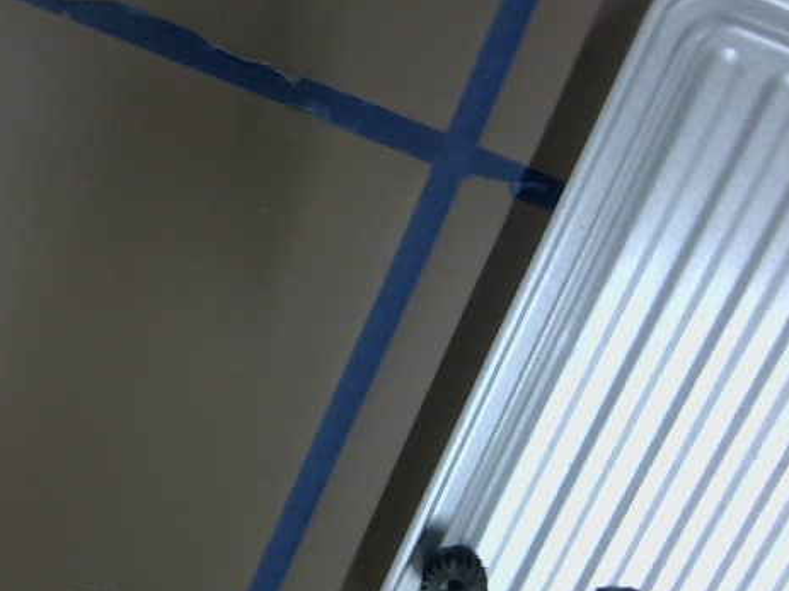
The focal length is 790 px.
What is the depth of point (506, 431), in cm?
25.2
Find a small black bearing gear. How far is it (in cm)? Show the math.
Position in the image: (452, 578)
Edge pixels: (421, 582), (486, 582)
Size in pixels = 486 - 421 = 65 px
Physical size ≈ 2.0 cm
Distance from the camera = focal length · physical size / size in pixels = 790 · 2.0 / 65 = 24.3 cm
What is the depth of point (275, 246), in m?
0.24
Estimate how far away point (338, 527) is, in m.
0.26
